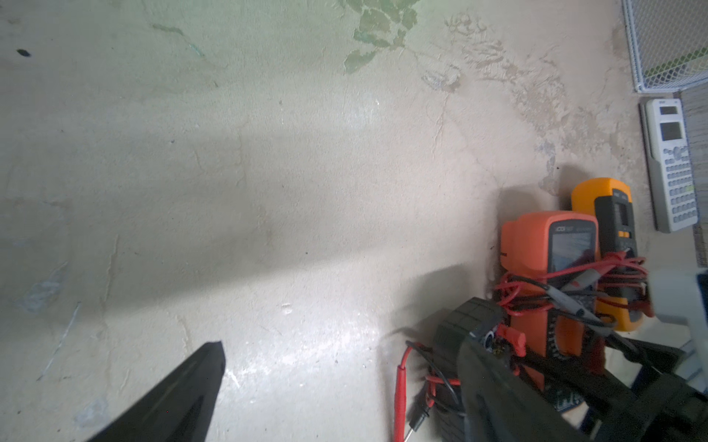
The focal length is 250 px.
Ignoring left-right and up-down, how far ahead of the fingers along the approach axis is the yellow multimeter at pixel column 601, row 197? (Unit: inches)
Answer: 6.3 inches.
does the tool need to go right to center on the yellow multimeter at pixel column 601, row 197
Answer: Yep.
